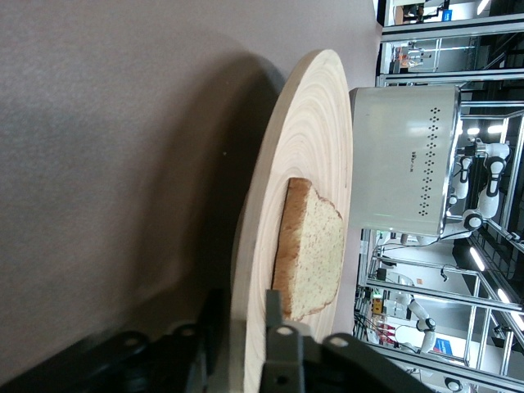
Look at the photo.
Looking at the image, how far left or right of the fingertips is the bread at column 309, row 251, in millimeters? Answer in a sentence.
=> The horizontal offset in the image from the tool tip to the bread at column 309, row 251 is 45mm right.
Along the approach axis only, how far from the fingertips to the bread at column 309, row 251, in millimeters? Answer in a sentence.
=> Moving straight along its axis, the tool tip reaches the level of the bread at column 309, row 251 after 85mm.
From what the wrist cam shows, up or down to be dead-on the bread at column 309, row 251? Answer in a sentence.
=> To point straight at the bread at column 309, row 251, the robot's hand shifts in its camera picture up.
